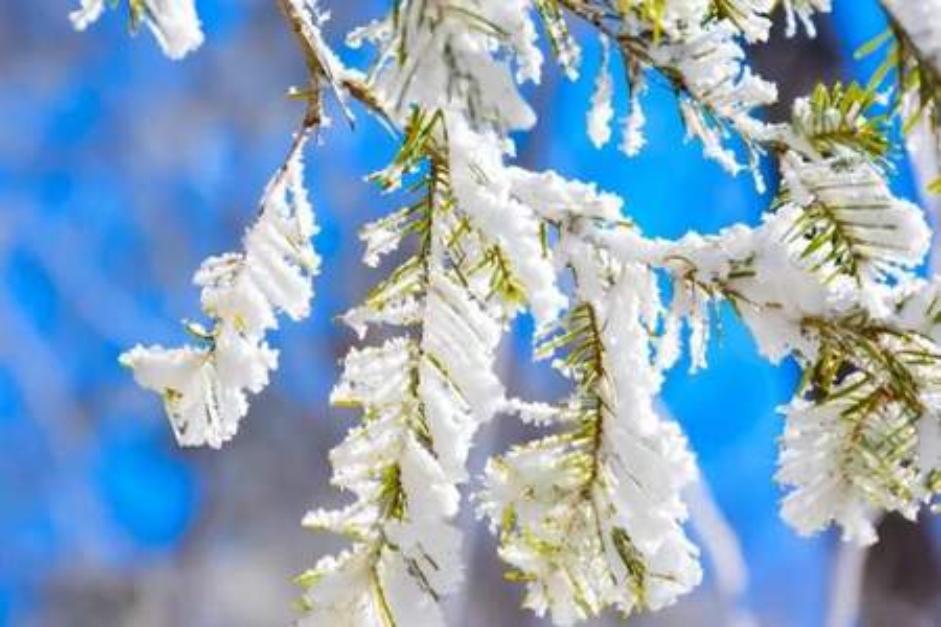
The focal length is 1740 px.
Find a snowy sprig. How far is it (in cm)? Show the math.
Position in the image: (237, 316)
Endpoints: (176, 435), (304, 138)
Size in the image = sqrt((304 - 176)**2 + (435 - 138)**2) = 323 px
True size ~ 10.0 cm
Depth = focal length * true size / size in the image = 1740 * 10.0 / 323 = 53.9 cm
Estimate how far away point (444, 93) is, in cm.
41.7
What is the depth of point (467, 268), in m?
0.544
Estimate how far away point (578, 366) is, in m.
0.539
